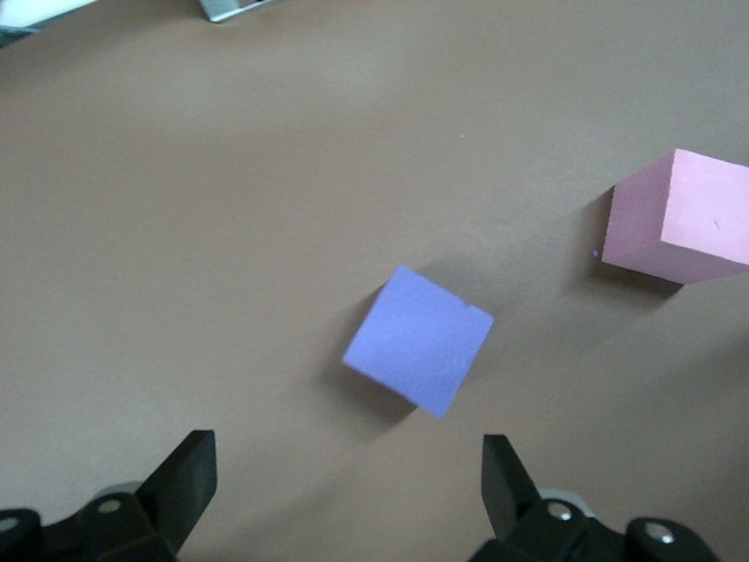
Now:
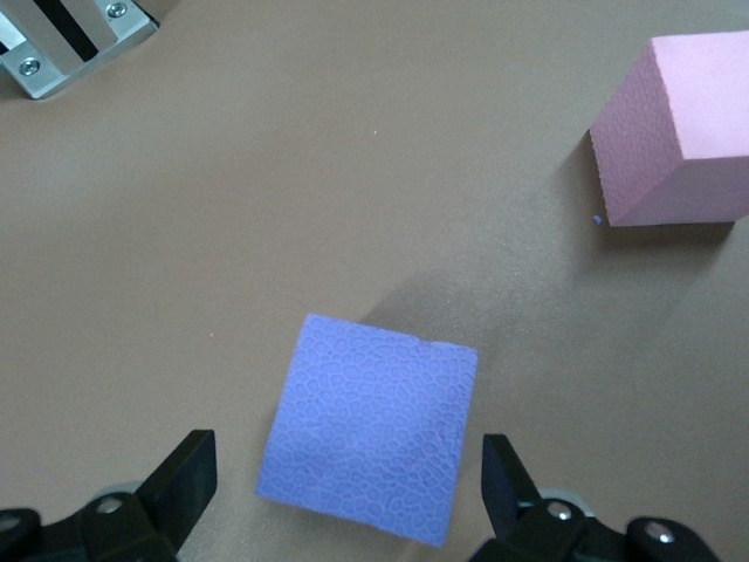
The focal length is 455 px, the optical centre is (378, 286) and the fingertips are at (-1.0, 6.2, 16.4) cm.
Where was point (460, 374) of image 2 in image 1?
[480, 329]
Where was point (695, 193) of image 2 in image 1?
[663, 260]
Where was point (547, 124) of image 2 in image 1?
[586, 171]
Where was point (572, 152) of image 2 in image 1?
[596, 199]
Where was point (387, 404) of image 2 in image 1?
[433, 333]
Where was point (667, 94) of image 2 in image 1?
[669, 192]
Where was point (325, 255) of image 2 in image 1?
[402, 218]
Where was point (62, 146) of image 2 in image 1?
[226, 70]
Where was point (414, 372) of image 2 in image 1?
[454, 320]
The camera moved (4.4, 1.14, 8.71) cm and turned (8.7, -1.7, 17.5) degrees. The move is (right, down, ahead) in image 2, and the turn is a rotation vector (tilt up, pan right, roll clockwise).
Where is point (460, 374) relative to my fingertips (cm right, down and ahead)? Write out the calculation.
Match in image 1: (480, 329)
Lens distortion: small
Without the rotation = (480, 329) rotated by (-8.7, 1.7, -17.5) degrees = (516, 364)
Shift in x = 516 - 460 = 56 px
Pixels from centre = 516 - 378 = 138 px
Depth = (focal length · move right - pixels from centre · move ahead) / shift = (455 · 4.4 - 138 · 8.71) / 56 = (2002 - 1201.98) / 56 = 800.02 / 56 = 14.3 cm
Right of the camera = (x - centre x) · depth / focal length = (460 - 378) · 14.3 / 455 = 2.6 cm
Down from the camera = (y - centre y) · depth / focal length = (374 - 286) · 14.3 / 455 = 2.8 cm
From the fingertips = (right, down, depth) - fingertips = (2.6, 2.8, 14.3) - (-1.0, 6.2, 16.4) = (3.6, -3.4, -2.1) cm
Between the fingers? no
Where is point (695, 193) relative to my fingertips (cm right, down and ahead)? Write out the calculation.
Match in image 1: (663, 260)
Lens distortion: small
Without the rotation = (663, 260) rotated by (-8.7, 1.7, -17.5) degrees = (668, 241)
Shift in y = 241 - 193 = 48 px
Pixels from centre = 241 - 286 = -45 px
Depth = (focal length · move down - pixels from centre · move ahead) / shift = (455 · 1.14 - (-45) · 8.71) / 48 = (518.7 - (-391.95)) / 48 = 910.65 / 48 = 19.0 cm
Right of the camera ≈ 13.4 cm
Down from the camera ≈ -3.9 cm
From the fingertips = (right, down, depth) - fingertips = (13.4, -3.9, 19.0) - (-1.0, 6.2, 16.4) = (14.4, -10.1, 2.6) cm
Between the fingers? no
